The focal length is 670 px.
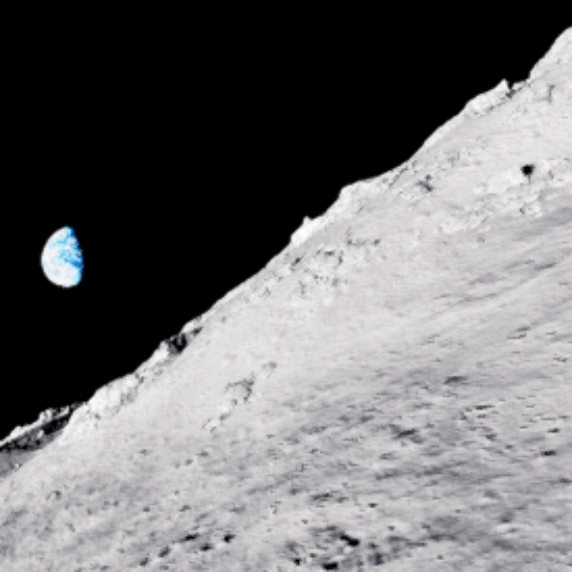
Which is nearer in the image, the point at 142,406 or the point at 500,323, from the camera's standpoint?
the point at 500,323

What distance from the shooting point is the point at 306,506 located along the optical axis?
20.5m

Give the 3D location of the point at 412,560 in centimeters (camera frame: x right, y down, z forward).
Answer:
(268, 556, 1457)

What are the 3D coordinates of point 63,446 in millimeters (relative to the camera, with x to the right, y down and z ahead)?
(-19747, 13845, 63771)

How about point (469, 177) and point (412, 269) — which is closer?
point (412, 269)

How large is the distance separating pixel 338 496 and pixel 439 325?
40.1ft

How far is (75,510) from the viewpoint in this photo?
135 ft

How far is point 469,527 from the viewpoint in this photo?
1444 cm

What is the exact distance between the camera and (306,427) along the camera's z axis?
28.8 m

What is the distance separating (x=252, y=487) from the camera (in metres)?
25.8

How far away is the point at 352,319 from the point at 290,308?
8870 mm

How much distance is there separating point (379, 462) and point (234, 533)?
5460 millimetres

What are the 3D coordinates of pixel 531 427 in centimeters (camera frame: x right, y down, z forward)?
(598, 332, 1641)

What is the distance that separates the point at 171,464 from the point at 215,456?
4502 millimetres

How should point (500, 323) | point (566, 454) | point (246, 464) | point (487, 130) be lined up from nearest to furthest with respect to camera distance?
1. point (566, 454)
2. point (500, 323)
3. point (246, 464)
4. point (487, 130)

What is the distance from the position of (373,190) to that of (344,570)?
46246mm

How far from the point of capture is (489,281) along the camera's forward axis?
103ft

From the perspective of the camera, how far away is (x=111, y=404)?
192 feet

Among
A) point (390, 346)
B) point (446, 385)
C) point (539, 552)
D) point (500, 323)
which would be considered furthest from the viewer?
point (390, 346)

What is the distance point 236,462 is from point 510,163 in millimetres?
27777

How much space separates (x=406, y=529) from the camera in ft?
51.9

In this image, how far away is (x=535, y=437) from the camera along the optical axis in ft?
52.2
